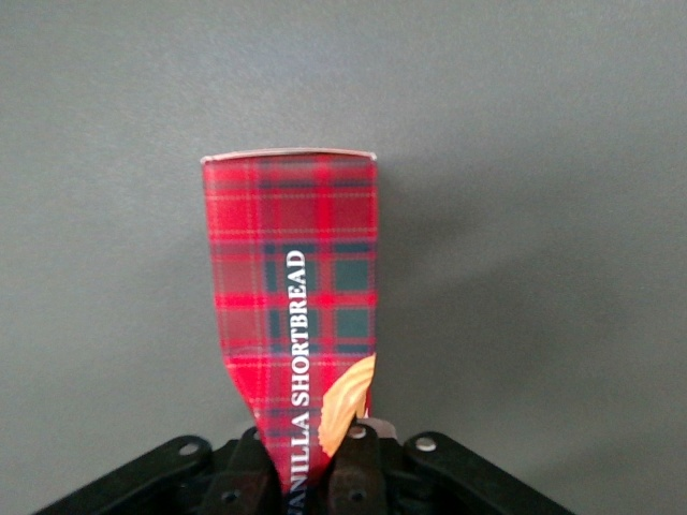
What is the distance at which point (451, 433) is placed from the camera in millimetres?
228

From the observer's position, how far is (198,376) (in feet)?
0.72

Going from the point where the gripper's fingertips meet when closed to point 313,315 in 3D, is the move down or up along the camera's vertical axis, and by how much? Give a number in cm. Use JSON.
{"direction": "up", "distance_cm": 4.0}

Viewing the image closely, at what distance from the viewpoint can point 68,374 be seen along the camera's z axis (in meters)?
0.22

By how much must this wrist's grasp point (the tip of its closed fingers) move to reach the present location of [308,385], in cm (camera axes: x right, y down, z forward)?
(0.3, -2.3, -6.3)

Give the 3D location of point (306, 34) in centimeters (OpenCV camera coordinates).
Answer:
(-1.8, -10.2, 18.6)

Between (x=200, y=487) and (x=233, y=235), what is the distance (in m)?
0.07

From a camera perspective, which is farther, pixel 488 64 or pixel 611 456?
pixel 611 456

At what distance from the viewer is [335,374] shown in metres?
0.10

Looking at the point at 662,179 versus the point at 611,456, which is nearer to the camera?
the point at 662,179

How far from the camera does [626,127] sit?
195 millimetres

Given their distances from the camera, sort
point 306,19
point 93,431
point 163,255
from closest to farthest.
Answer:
1. point 306,19
2. point 163,255
3. point 93,431

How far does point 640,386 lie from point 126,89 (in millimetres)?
300

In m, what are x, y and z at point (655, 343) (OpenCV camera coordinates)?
(0.163, 0.043, 0.218)

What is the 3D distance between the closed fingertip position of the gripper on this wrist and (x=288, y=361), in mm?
71

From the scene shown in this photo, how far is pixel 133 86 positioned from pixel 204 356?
0.14 m

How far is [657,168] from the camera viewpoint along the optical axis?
0.652 ft

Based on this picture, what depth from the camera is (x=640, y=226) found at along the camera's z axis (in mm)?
205

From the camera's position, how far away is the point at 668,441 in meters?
0.23

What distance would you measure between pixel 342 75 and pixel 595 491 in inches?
10.40

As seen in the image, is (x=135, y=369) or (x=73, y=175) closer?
(x=73, y=175)

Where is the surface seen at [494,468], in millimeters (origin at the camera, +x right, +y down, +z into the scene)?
(35, 49, 99)

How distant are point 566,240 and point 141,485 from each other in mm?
202

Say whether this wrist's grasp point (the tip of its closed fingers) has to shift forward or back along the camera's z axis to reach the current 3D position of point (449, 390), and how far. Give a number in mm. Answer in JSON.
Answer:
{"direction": "forward", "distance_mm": 59}

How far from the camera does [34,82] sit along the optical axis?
7.44 inches

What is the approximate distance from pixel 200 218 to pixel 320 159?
0.424ft

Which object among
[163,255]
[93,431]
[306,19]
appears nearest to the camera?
[306,19]
